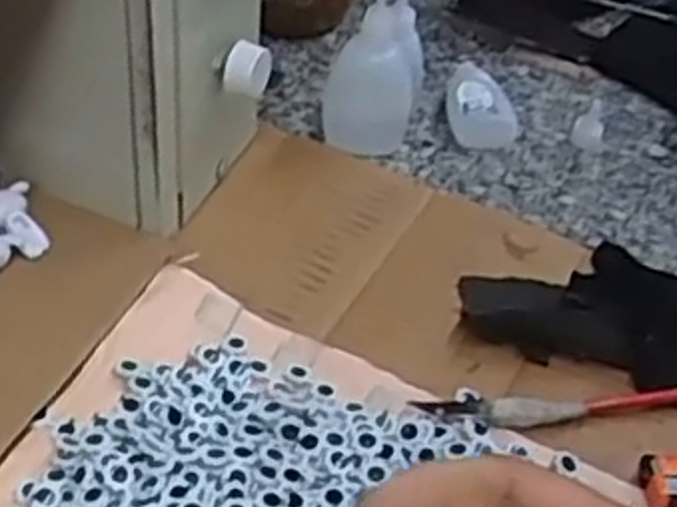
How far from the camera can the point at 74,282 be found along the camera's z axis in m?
0.500

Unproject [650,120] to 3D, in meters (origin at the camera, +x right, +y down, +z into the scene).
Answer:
(0.173, -0.074, 0.651)

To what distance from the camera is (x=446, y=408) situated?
47.4 cm

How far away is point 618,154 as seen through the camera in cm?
62.6

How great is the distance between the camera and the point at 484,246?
55.5 centimetres

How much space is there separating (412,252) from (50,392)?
0.598 feet

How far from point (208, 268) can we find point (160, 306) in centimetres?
3.2

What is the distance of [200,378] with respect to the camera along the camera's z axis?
46.6 cm

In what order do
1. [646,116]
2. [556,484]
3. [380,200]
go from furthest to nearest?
[646,116], [380,200], [556,484]

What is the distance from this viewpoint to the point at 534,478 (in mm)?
304

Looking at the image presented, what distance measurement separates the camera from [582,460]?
46.3 centimetres

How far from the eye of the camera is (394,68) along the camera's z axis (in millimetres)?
593

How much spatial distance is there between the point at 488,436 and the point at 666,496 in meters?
0.070

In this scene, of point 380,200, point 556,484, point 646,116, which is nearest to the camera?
point 556,484

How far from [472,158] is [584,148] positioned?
0.063 m

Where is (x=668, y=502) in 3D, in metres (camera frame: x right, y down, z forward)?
(0.125, 0.095, 0.450)

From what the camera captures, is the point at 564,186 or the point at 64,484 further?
the point at 564,186

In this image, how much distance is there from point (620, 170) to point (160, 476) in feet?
1.044

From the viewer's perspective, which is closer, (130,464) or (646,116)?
(130,464)

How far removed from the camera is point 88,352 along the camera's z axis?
0.480 meters

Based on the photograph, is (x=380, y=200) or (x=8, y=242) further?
(x=380, y=200)

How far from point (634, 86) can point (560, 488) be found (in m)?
0.414

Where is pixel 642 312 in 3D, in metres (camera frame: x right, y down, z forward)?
(0.129, 0.025, 0.502)
